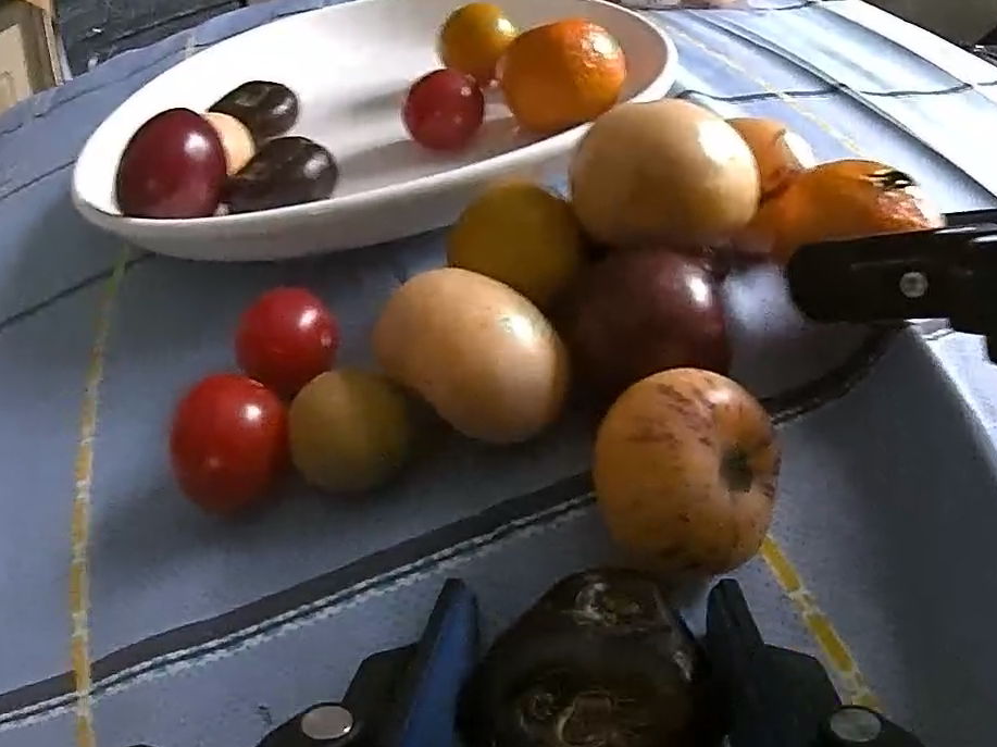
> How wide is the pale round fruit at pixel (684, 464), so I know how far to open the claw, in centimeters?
3.5 cm.
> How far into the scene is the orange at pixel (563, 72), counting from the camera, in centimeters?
21.0 cm.
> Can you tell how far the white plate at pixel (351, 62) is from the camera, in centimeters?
30.4 cm.
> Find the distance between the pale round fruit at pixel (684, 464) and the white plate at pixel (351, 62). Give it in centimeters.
31.2 cm.
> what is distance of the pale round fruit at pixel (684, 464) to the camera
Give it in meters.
0.116 m.
